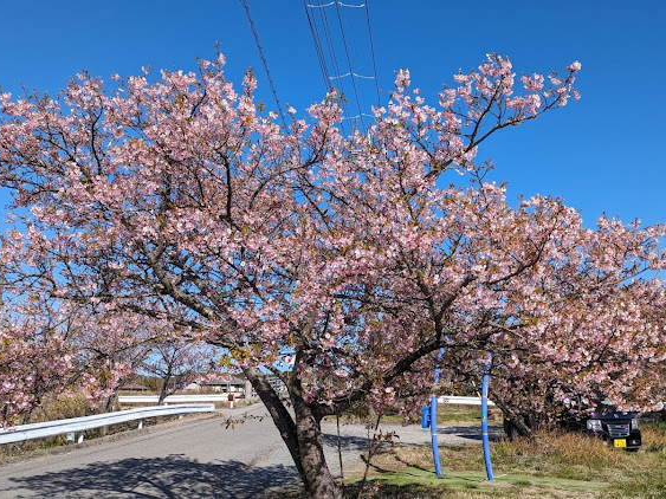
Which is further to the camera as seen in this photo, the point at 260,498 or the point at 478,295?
the point at 260,498

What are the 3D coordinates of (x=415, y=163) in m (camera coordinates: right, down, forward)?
(0.99, -1.03, 6.53)

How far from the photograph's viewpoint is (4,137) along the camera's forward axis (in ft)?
24.1

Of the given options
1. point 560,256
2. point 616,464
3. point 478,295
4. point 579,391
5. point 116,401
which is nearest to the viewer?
point 478,295

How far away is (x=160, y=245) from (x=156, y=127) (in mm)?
1516

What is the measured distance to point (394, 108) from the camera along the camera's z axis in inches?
278

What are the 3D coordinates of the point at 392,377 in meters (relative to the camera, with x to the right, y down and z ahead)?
(0.71, 1.54, 6.52)

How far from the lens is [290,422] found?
303 inches

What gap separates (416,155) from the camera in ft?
21.7

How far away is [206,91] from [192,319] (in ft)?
10.1

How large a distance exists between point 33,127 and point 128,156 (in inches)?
67.4

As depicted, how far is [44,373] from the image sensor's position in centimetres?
668

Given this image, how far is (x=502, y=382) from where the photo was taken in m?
10.2

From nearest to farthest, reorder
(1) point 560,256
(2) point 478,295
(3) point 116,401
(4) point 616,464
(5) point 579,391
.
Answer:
(2) point 478,295 < (5) point 579,391 < (1) point 560,256 < (4) point 616,464 < (3) point 116,401

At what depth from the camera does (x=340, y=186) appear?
7870 mm

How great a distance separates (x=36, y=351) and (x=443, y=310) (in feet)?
16.3

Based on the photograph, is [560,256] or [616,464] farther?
[616,464]

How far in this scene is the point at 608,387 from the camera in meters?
6.20

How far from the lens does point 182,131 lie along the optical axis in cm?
669

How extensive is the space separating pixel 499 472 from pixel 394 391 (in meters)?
5.84

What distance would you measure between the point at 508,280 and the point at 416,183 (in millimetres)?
1543

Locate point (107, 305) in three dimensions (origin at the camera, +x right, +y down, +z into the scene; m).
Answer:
(-2.85, 0.71, 6.75)

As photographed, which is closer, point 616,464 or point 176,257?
point 176,257
